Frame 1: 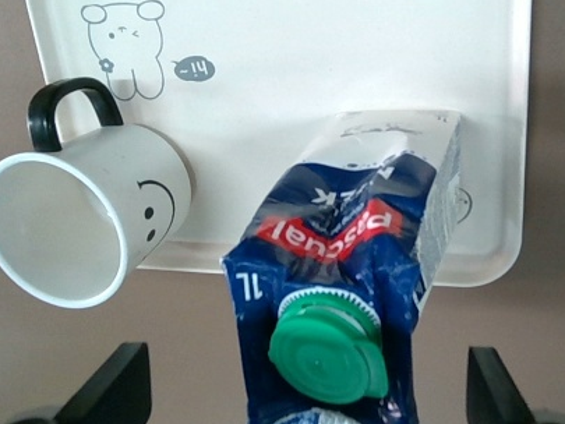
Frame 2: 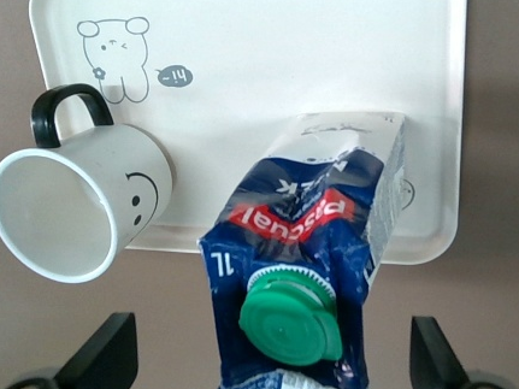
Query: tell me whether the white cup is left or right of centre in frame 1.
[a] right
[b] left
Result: b
